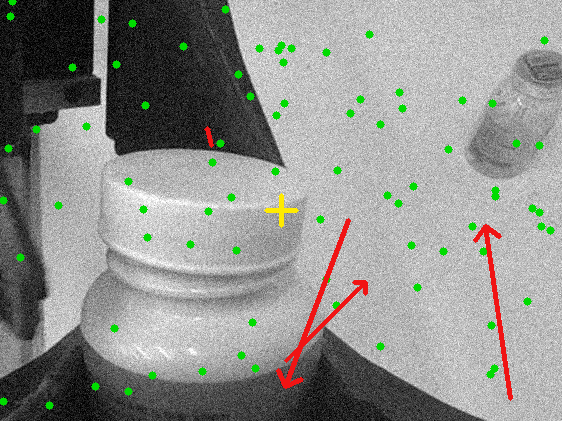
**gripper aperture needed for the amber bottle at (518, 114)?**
51 mm, roughly.

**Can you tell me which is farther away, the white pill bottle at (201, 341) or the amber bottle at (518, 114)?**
The amber bottle is more distant.

